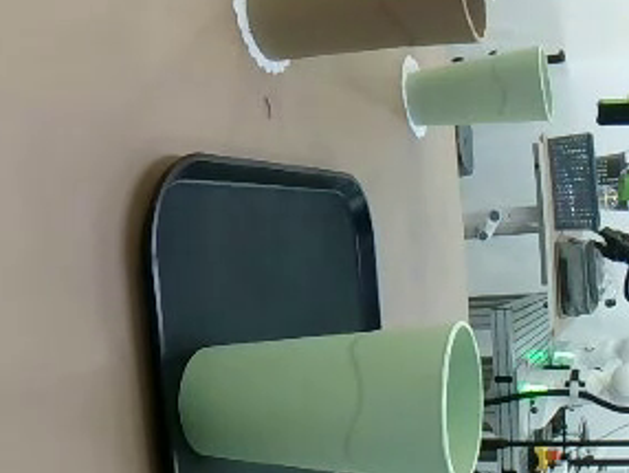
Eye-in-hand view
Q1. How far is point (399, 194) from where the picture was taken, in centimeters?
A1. About 86 centimeters.

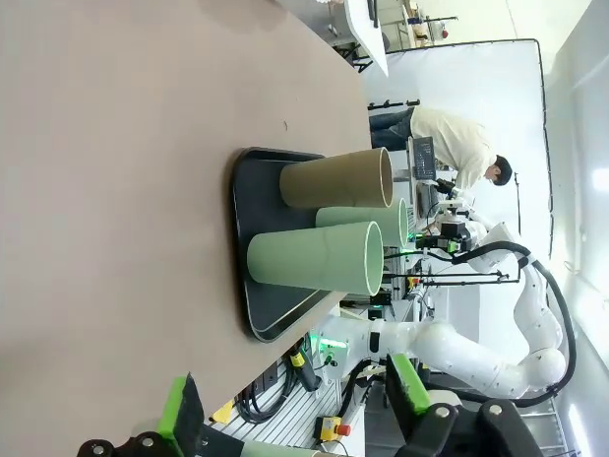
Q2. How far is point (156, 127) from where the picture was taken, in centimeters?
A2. About 31 centimeters.

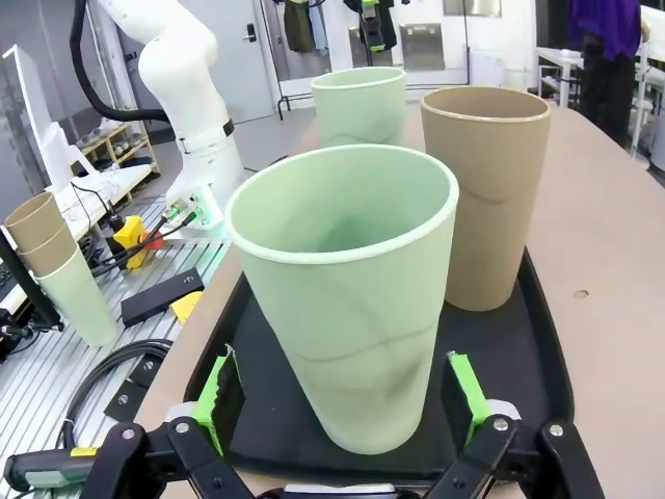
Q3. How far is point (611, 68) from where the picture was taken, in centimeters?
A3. About 137 centimeters.

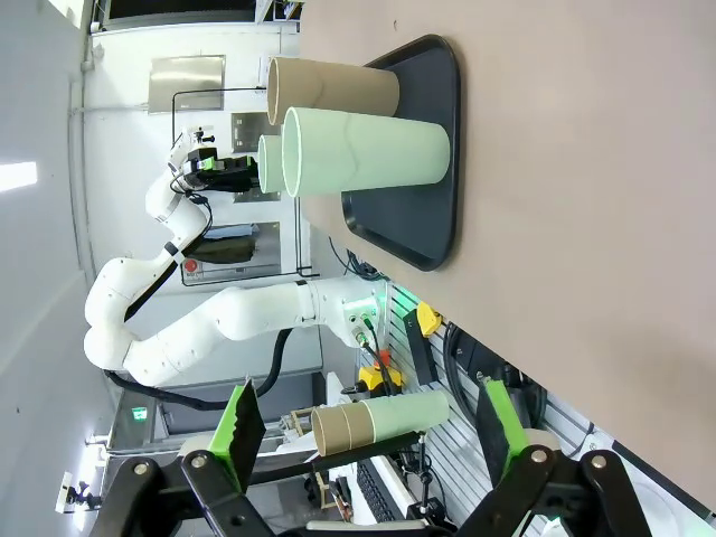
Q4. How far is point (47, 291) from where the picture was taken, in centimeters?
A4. About 253 centimeters.

